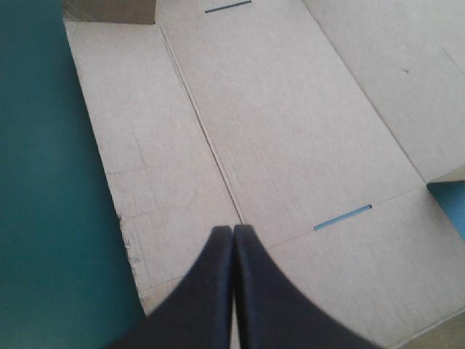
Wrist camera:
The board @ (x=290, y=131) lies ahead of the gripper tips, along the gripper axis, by 9.5 in.
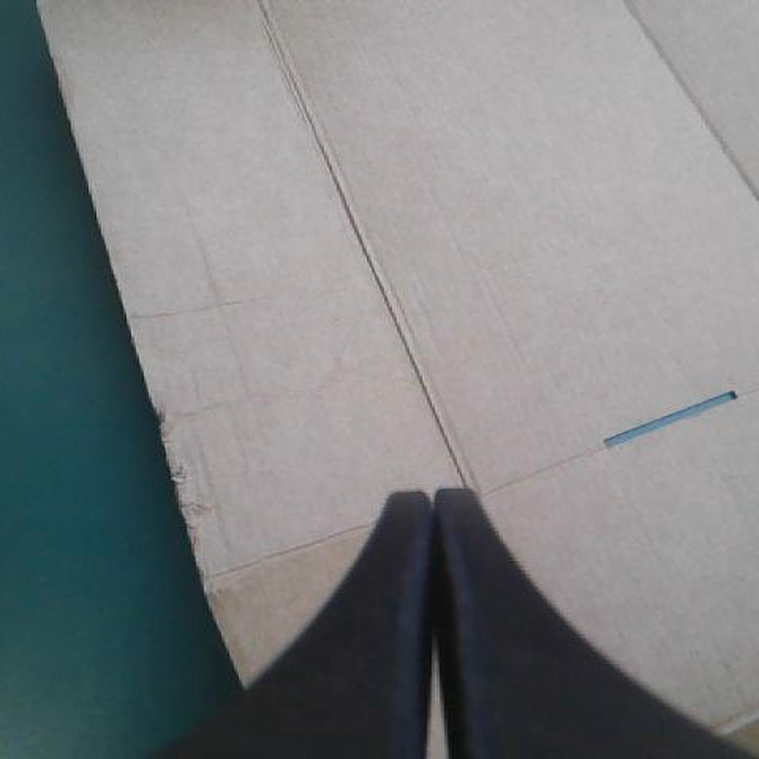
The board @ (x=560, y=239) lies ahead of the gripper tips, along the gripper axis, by 9.1 in.
